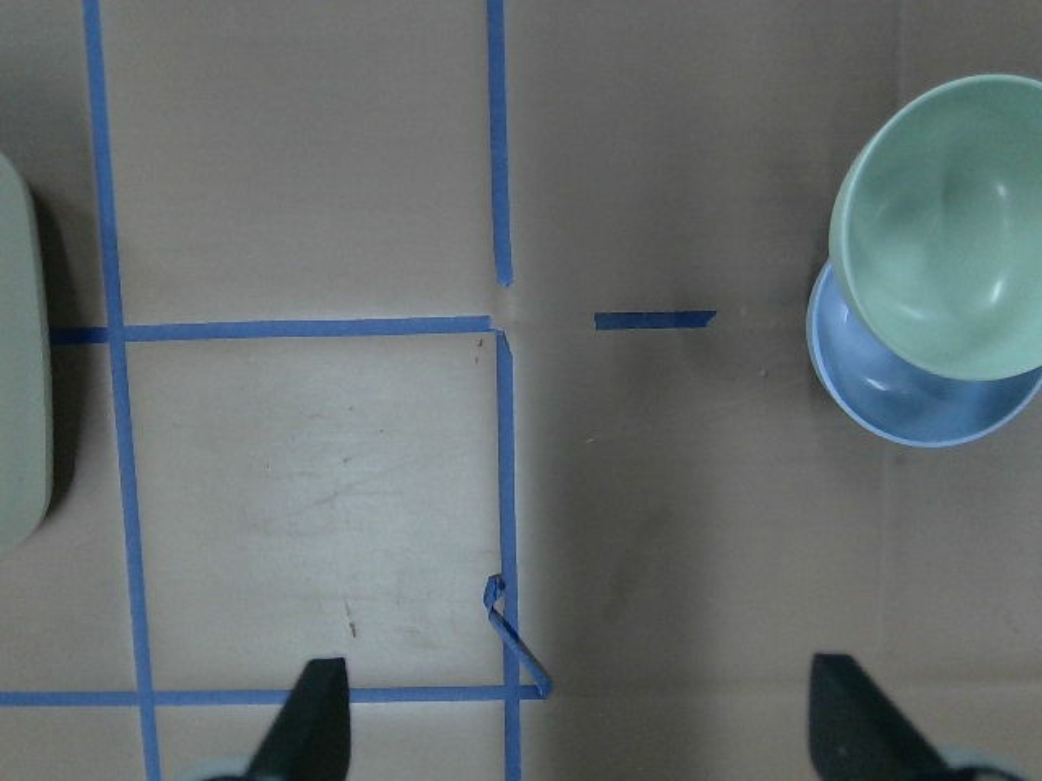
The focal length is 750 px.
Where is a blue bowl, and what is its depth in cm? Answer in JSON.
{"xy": [917, 407], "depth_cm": 43.5}
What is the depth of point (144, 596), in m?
0.484
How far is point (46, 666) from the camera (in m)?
0.490
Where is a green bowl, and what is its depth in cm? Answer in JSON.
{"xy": [935, 231], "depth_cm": 39.5}
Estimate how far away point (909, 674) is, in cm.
48.5
